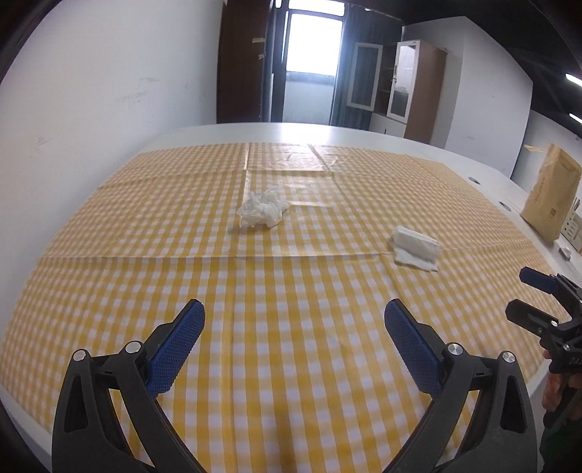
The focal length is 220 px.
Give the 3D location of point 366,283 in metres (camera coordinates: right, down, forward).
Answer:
(0.086, 0.048, 0.249)

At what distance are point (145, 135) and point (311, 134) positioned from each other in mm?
699

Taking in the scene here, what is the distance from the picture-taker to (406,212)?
376 mm

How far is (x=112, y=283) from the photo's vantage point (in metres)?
0.215

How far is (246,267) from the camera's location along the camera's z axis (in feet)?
0.846

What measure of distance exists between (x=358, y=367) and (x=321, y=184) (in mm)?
349

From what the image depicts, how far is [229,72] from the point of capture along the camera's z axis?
1.875m

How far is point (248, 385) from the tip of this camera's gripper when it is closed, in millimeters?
95

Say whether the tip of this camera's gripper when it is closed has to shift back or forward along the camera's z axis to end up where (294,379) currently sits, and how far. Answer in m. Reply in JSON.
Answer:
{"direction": "forward", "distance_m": 0.034}

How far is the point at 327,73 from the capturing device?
9.366ft

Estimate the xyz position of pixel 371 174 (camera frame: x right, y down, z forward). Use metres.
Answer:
(0.195, -0.166, 0.507)

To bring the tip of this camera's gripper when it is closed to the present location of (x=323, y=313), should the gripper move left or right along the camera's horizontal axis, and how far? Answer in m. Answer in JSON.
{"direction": "right", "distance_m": 0.032}

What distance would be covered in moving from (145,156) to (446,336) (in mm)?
848

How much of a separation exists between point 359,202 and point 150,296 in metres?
0.355

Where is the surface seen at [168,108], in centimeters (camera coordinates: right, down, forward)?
(-65.1, -70.4, 89.9)

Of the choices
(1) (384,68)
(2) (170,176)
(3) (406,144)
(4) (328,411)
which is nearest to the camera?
(4) (328,411)

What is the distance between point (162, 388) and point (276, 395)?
0.121 meters

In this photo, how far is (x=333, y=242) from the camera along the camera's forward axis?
0.301 meters

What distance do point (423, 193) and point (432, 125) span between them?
2557mm

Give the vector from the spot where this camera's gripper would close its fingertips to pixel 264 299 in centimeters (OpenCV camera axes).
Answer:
(-2.9, 2.5, 9.6)

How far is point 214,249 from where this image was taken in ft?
0.910

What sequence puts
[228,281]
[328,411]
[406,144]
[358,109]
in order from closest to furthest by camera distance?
[328,411] → [228,281] → [406,144] → [358,109]

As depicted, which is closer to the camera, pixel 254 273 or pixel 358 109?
pixel 254 273

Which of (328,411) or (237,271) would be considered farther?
(237,271)

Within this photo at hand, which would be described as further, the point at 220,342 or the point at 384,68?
the point at 384,68

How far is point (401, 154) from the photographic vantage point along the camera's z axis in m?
0.723

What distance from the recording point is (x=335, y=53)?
2.617 m
